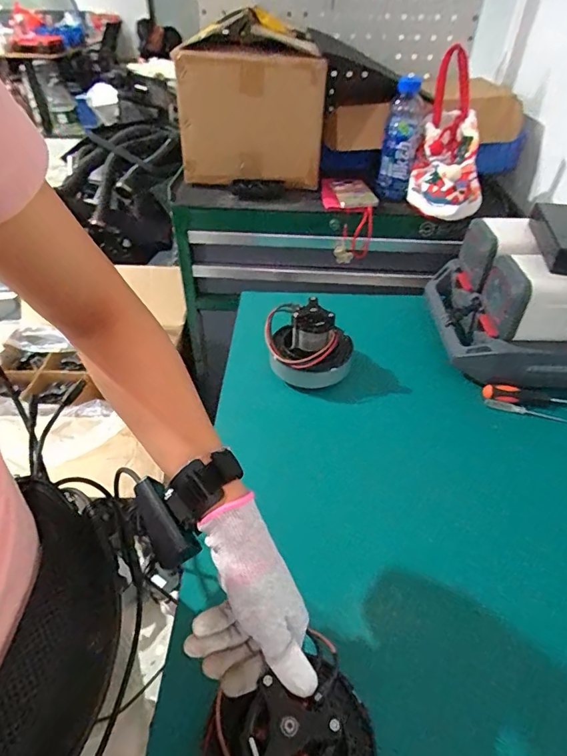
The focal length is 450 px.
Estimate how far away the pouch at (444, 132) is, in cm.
83.9
